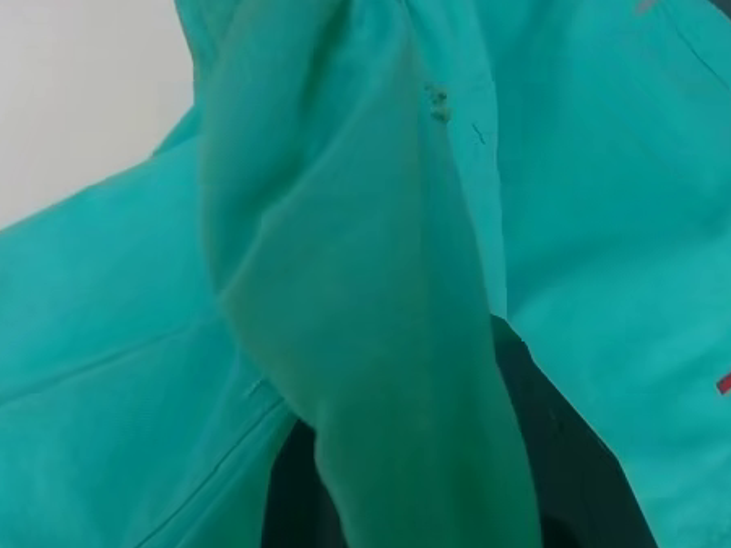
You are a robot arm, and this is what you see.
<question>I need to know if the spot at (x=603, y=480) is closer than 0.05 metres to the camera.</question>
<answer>no</answer>
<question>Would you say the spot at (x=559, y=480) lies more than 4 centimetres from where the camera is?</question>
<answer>yes</answer>
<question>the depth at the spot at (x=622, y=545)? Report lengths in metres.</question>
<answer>about 0.061 metres</answer>
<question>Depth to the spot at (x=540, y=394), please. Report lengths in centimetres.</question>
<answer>about 6.9 centimetres</answer>
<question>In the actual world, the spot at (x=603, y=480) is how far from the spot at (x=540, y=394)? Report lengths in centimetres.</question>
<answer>about 1.1 centimetres</answer>
